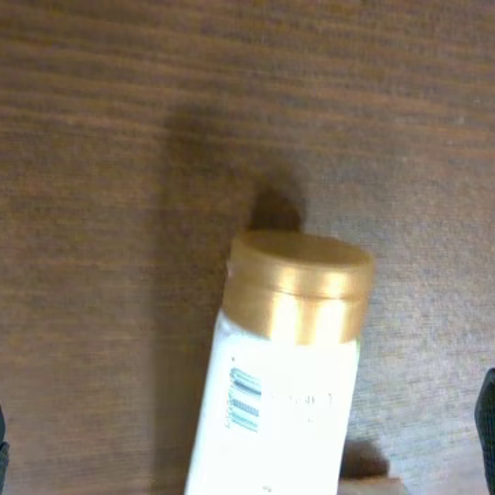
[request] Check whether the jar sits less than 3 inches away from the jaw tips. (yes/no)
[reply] yes
